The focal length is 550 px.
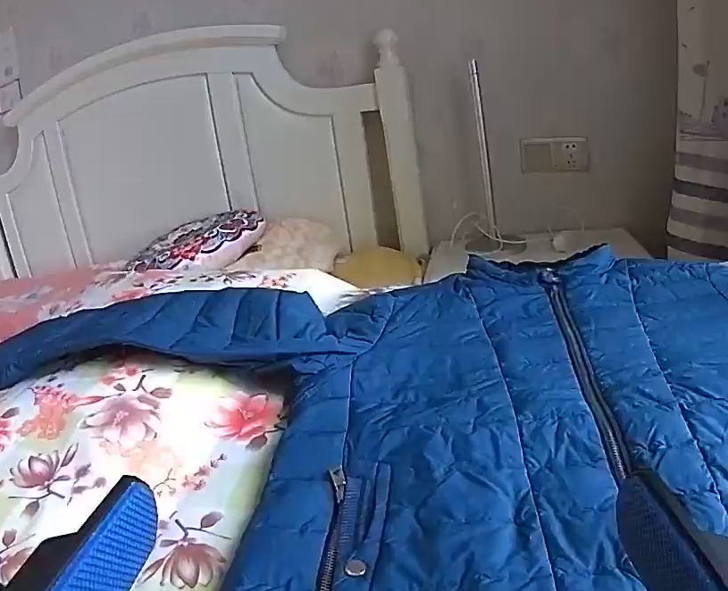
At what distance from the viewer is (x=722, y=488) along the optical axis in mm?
284

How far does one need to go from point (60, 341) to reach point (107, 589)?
1.818ft

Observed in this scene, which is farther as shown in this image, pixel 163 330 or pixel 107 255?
pixel 107 255

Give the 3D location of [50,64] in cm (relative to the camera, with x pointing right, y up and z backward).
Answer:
(-99.7, 74.2, -144.3)

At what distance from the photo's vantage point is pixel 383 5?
123.5 centimetres

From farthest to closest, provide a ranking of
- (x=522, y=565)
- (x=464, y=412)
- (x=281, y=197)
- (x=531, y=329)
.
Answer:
(x=281, y=197) > (x=531, y=329) > (x=464, y=412) > (x=522, y=565)

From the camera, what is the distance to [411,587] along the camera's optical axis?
0.918 feet

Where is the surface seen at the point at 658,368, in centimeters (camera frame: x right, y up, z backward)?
(25.3, -6.0, -42.5)

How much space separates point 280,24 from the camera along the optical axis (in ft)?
4.25

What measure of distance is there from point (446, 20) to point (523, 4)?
0.640 feet

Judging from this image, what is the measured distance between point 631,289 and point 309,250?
80.9 cm

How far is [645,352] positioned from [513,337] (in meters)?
0.13

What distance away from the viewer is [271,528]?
34.2 centimetres

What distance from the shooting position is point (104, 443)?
0.42 m

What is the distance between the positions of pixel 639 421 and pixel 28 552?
45.9 cm

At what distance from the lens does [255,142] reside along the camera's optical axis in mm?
1389

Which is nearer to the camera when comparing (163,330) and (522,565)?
(522,565)

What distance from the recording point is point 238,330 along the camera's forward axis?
0.58 metres

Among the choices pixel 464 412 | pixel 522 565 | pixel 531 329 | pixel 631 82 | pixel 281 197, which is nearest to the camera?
pixel 522 565

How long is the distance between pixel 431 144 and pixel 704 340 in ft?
3.29

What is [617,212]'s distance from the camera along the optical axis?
4.314ft

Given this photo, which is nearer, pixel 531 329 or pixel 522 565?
pixel 522 565

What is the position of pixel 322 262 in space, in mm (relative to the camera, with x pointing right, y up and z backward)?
(-96, 77, -1262)
